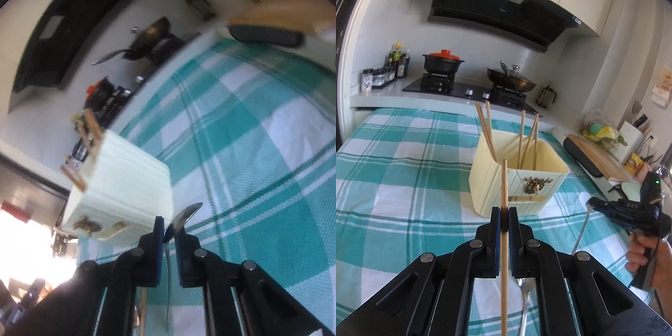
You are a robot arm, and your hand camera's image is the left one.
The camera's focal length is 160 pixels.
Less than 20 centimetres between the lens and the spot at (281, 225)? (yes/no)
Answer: Yes
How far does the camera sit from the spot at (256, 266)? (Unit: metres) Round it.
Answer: In this image, the depth of the spot at (256, 266) is roughly 0.06 metres.
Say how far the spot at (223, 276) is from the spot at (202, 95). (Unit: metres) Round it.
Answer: Straight-line distance, the spot at (223, 276) to the spot at (202, 95): 0.33 metres.
